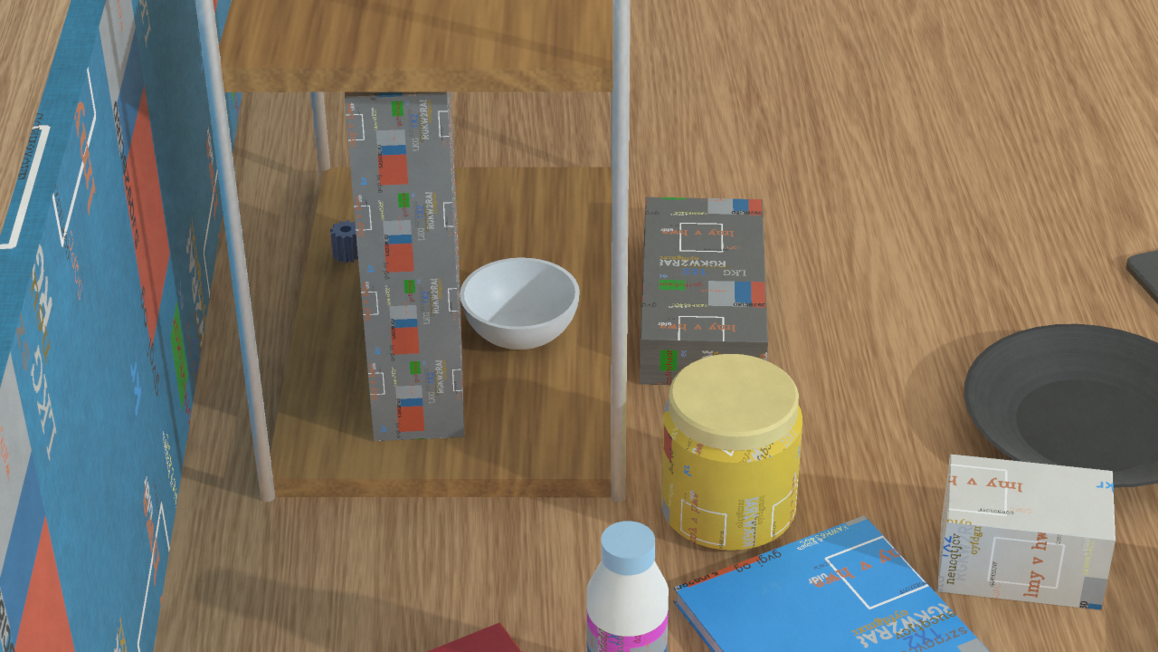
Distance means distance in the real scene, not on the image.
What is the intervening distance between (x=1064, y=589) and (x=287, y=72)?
1.852 ft

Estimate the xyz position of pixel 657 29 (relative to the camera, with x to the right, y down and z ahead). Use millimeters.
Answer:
(69, -262, 1886)

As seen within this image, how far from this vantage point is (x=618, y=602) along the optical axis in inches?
46.67

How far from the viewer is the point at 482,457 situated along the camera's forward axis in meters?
1.41

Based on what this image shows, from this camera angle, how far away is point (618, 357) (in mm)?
1323

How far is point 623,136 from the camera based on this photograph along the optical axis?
1.23 meters

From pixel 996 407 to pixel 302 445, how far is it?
1.544 feet

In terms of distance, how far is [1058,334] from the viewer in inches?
59.09

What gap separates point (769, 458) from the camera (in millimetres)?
1312

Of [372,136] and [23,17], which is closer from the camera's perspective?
[372,136]

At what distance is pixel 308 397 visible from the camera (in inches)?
57.47

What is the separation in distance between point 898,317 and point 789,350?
0.299ft

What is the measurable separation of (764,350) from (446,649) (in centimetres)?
34.5

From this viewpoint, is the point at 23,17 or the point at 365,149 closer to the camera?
the point at 365,149

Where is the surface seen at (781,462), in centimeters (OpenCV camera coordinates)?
(12.5, 8.4, 132.1)

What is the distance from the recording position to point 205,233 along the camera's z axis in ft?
5.14

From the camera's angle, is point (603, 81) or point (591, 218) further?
point (591, 218)
